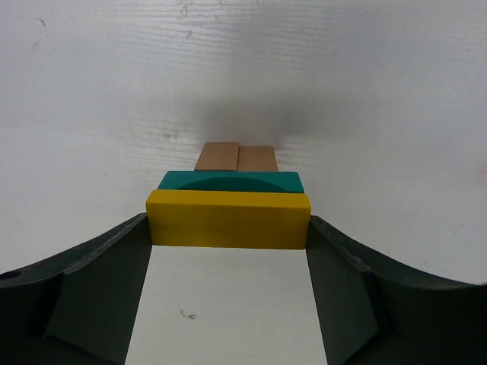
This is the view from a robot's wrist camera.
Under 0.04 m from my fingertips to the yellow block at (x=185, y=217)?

Yes.

